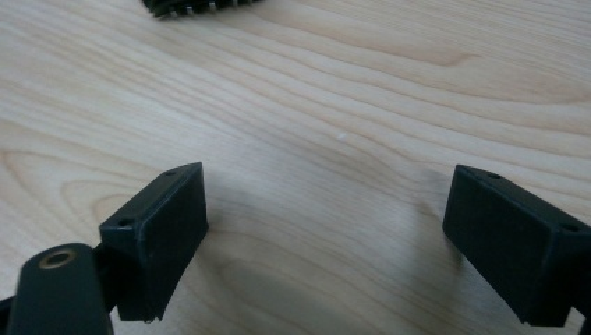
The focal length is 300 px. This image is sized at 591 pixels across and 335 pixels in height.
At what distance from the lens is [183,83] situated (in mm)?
133

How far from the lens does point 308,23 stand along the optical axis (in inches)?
5.97

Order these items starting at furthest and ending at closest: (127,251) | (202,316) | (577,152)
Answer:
1. (577,152)
2. (202,316)
3. (127,251)

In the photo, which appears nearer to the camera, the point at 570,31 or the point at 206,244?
the point at 206,244

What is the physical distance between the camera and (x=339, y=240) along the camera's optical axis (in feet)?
0.33

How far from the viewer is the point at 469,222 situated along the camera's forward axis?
0.262 feet

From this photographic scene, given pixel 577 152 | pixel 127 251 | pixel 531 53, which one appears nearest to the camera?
pixel 127 251

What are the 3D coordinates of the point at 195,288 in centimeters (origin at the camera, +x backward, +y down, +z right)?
(-9.4, 3.8, -3.1)

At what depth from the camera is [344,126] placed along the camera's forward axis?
0.401 ft

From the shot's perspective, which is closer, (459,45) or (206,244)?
(206,244)

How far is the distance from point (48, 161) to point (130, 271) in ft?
0.28

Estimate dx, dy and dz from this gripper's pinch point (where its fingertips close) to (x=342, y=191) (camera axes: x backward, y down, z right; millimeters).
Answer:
(3, 2, 8)

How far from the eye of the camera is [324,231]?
102mm

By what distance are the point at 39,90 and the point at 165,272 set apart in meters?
0.12

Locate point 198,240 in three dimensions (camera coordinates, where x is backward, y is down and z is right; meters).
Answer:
(-0.097, 0.024, -0.031)

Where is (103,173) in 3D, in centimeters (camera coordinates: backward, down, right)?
(-11.2, 0.2, -7.1)

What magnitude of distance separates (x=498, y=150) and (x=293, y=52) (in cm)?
9.6

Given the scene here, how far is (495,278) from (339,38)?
0.391 feet

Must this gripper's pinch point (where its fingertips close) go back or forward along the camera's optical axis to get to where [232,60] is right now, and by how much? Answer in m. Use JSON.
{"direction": "forward", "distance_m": 0.027}

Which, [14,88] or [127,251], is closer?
[127,251]

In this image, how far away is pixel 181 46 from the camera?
0.472 ft

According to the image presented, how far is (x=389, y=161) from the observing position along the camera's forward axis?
0.377 feet

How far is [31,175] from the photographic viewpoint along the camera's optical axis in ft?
0.37

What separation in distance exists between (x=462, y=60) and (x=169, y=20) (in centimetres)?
14.4

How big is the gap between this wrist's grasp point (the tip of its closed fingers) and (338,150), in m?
0.02

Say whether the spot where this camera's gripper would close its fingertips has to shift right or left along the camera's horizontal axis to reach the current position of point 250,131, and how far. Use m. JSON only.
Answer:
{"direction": "left", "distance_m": 0.027}
